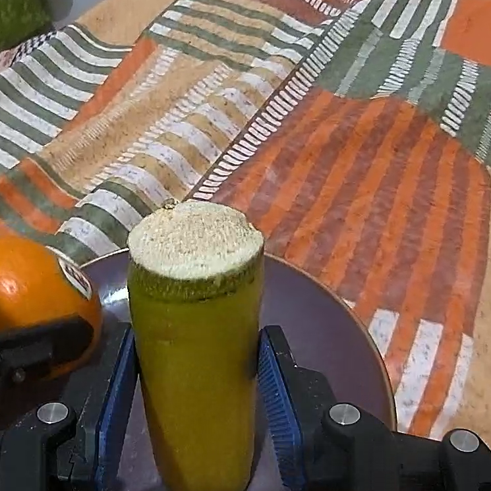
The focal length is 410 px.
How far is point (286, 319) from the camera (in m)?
0.190
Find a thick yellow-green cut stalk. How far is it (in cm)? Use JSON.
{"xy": [196, 269], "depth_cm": 9.2}
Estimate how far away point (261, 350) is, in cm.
11.1
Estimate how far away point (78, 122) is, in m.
0.349
